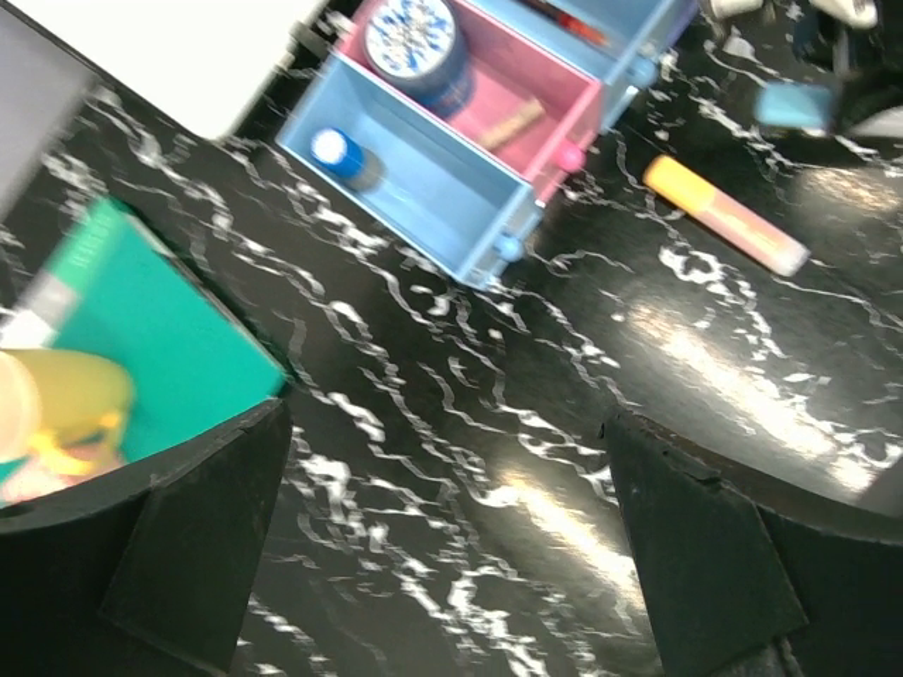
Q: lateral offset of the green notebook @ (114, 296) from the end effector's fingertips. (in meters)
0.293 m to the left.
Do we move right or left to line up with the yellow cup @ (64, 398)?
Left.
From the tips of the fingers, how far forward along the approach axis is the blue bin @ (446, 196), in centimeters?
28.2 cm.
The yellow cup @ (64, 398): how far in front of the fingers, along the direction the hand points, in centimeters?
14.6 cm.
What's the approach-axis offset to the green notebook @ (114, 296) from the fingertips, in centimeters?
25.3 cm.
